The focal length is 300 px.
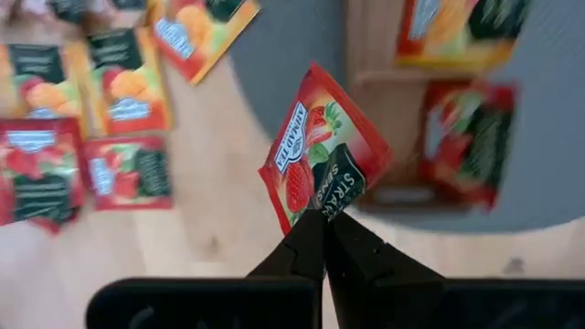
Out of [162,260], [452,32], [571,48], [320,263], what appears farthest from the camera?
[162,260]

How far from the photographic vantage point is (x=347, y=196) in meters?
0.10

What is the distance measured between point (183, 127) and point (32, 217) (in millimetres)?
156

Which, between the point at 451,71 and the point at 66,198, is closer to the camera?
the point at 451,71

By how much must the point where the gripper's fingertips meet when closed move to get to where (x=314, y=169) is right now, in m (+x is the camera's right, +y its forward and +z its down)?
(-0.003, 0.006, -0.018)

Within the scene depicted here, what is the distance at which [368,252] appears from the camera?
0.07 m

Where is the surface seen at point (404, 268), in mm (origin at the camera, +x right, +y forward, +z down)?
(23, 62, 21)

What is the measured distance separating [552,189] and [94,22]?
371mm

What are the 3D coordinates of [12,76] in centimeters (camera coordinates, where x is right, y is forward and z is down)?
(-22.5, 23.6, -7.3)

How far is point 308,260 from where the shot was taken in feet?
0.22

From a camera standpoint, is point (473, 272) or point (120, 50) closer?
point (120, 50)

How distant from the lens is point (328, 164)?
108 mm

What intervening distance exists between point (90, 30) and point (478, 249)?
354 mm

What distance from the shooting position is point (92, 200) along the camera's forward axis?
0.854 ft

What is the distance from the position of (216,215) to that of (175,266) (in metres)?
0.07

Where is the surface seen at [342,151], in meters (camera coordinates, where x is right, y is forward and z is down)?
(0.017, 0.103, -0.005)

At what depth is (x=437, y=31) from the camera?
172 millimetres

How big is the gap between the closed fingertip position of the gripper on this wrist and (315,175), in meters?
0.02

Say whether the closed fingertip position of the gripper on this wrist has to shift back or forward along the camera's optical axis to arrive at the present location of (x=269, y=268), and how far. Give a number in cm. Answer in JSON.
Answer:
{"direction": "back", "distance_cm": 4.7}

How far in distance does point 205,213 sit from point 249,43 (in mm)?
146

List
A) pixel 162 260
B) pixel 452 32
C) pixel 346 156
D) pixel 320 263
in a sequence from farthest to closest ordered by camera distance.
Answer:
pixel 162 260 > pixel 452 32 > pixel 346 156 > pixel 320 263

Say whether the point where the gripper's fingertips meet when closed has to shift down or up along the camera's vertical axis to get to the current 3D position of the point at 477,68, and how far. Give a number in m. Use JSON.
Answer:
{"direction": "up", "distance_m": 0.071}

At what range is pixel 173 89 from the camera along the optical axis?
0.762 ft

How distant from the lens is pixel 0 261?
0.29 meters

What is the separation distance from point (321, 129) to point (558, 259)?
0.865 ft

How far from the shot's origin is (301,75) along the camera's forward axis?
0.22 m
